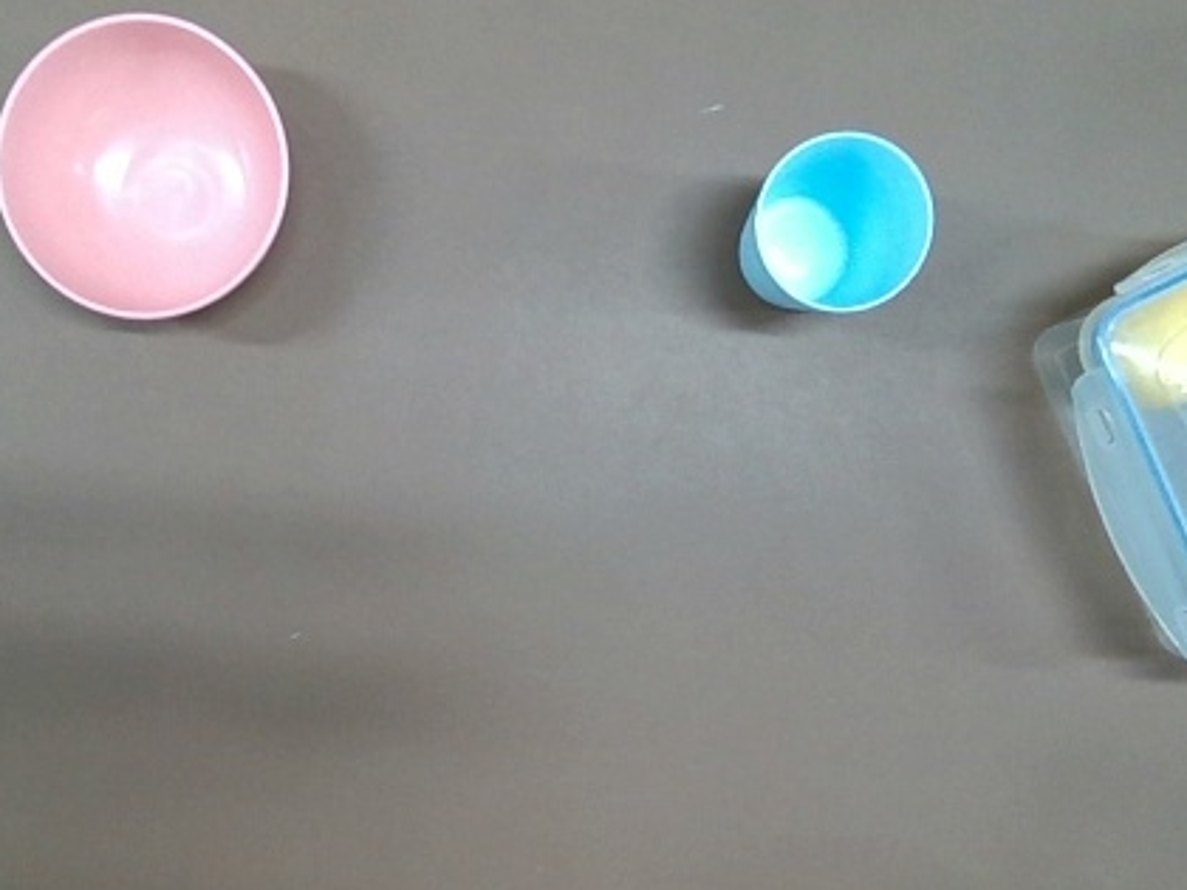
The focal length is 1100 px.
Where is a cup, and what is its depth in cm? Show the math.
Pixel: (840, 218)
Opposite edges: (837, 134), (837, 312)
Size in the image = 312 − 134 = 178 px
Physical size ≈ 8.1 cm
Depth = focal length × physical size ÷ size in the image = 1100 × 8.1 ÷ 178 = 50.1 cm
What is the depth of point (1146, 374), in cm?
48.5
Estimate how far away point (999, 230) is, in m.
0.540
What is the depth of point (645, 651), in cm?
56.3
